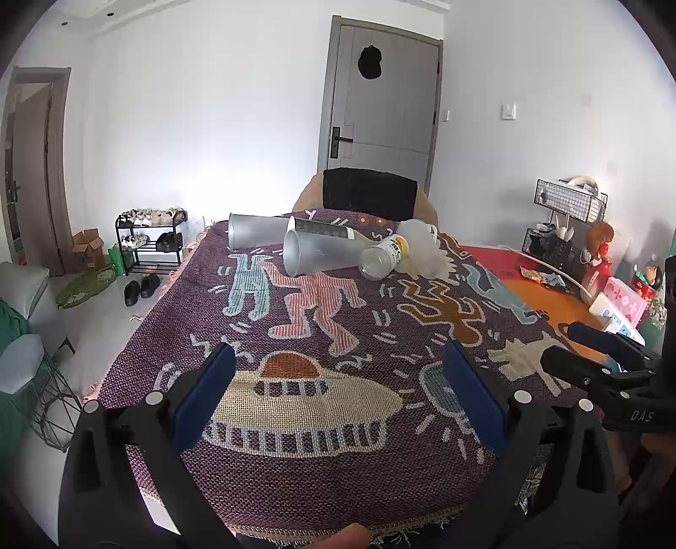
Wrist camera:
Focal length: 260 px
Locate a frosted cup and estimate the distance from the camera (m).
321,256, 0.478 metres

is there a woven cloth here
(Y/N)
Y

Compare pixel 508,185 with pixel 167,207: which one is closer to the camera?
pixel 508,185

